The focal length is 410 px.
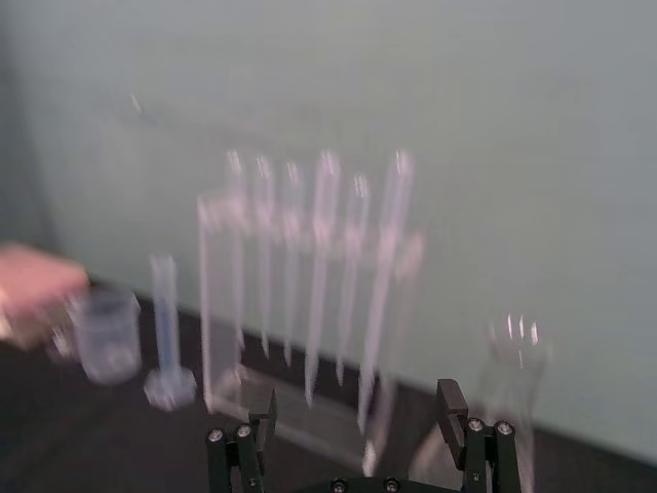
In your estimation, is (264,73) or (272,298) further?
(272,298)

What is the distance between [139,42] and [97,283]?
0.44 metres

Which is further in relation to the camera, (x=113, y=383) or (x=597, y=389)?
(x=597, y=389)

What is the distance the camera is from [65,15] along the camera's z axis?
2.388 ft

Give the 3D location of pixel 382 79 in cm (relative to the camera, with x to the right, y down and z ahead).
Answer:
(7.0, -24.4, 56.6)

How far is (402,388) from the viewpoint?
0.41 m

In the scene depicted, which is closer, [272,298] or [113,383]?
[113,383]

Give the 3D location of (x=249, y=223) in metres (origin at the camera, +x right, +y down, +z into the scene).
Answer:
(-0.060, -0.021, 0.292)

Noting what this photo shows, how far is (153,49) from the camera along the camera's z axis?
2.245ft

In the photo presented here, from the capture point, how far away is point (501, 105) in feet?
1.71

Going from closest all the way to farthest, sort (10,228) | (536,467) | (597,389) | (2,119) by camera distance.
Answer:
1. (536,467)
2. (597,389)
3. (2,119)
4. (10,228)

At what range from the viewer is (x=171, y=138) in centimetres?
73.6

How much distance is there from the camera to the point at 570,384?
618mm

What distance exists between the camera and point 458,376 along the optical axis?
2.262 feet

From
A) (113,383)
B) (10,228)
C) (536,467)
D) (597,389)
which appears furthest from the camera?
(10,228)

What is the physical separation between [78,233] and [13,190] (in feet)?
0.69

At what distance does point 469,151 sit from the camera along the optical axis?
0.56 m

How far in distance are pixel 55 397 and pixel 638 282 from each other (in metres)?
0.68

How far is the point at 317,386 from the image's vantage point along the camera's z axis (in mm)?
391

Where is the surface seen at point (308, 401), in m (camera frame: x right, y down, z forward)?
(-0.022, 0.135, 0.368)

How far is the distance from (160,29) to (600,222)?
2.399 ft

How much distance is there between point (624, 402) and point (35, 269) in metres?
0.80

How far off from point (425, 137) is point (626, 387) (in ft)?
1.53
